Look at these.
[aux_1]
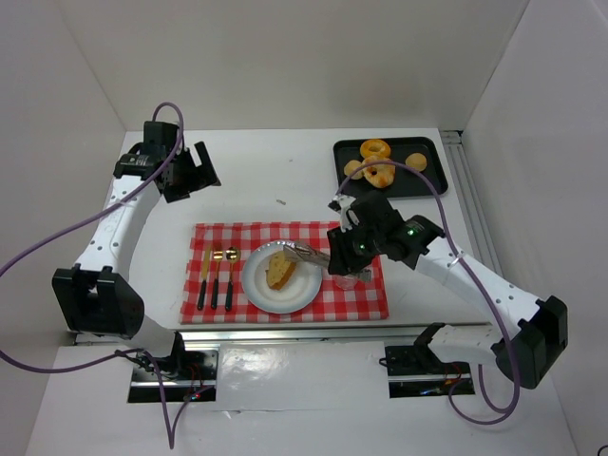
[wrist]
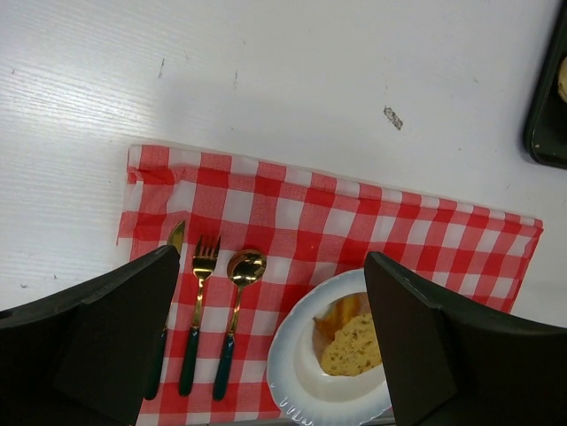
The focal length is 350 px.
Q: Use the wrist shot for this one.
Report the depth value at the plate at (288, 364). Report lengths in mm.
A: 374 mm
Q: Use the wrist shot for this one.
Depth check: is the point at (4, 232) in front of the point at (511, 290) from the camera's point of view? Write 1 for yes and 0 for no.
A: 1
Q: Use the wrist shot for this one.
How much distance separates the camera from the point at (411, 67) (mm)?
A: 369 mm
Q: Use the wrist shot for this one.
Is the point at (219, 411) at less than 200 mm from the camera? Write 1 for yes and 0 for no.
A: 0
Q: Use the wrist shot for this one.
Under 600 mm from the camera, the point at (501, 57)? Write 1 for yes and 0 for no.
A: 1
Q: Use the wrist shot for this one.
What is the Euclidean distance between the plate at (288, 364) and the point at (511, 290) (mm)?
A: 345 mm
